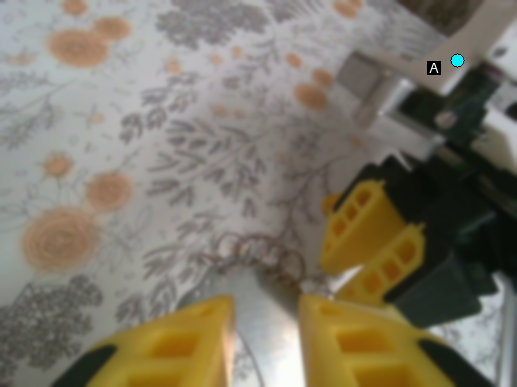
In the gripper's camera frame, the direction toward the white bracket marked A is up.
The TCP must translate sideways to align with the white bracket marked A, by 63 millimetres right.
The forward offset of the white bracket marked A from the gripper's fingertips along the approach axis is 43 millimetres.
